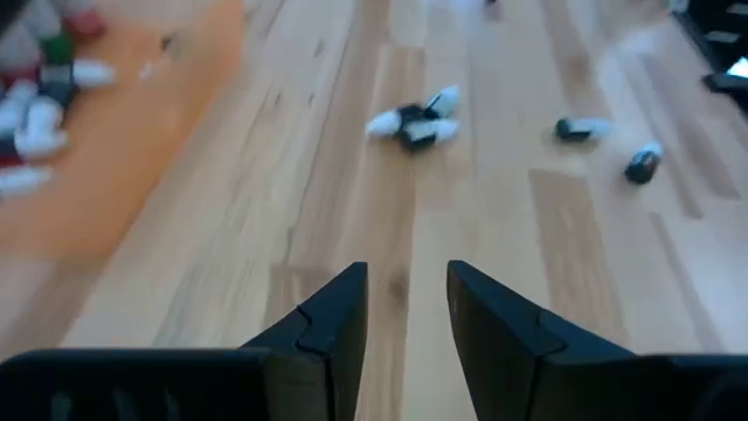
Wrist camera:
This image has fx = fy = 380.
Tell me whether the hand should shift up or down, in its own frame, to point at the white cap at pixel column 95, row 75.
up
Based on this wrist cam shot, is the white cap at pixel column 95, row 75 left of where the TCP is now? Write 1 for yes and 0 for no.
1
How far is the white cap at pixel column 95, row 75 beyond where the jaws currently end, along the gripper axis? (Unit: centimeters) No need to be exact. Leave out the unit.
21
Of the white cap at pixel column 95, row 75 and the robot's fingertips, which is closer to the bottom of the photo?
the robot's fingertips
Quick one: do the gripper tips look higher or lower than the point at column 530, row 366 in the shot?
higher
